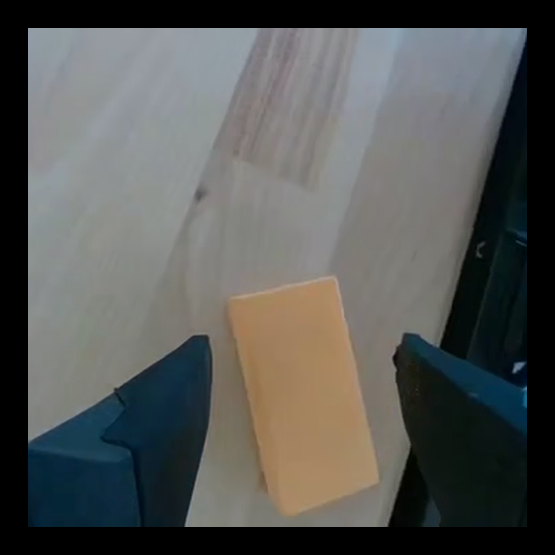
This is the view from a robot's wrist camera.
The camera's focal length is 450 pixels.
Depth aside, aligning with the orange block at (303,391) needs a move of 0.1 in right and 0.7 in down.
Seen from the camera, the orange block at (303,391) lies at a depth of 5.0 in.
